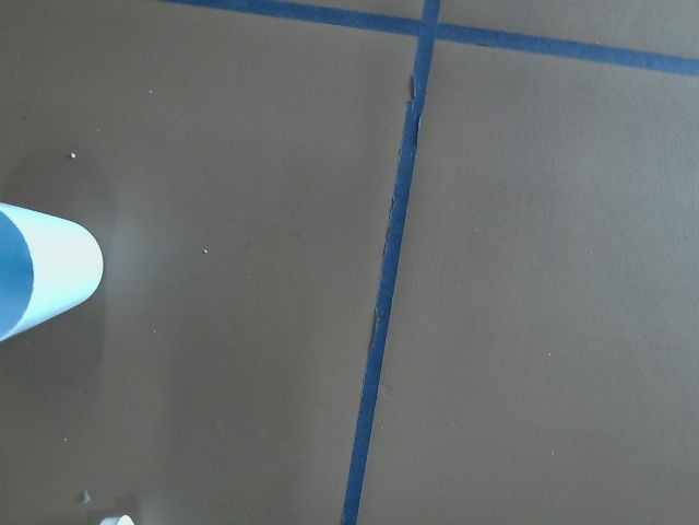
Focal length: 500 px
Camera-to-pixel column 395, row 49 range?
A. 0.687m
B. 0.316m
B
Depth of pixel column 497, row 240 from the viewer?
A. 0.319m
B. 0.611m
A
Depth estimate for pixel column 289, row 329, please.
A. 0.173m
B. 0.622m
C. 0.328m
C
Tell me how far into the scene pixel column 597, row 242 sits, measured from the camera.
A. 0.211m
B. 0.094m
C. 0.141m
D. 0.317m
D
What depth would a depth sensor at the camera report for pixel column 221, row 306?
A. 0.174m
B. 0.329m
B
